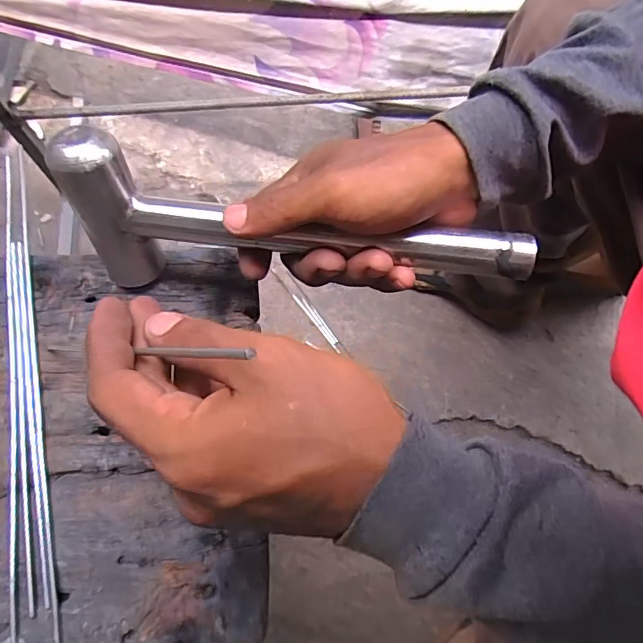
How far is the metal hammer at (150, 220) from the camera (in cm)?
27.6
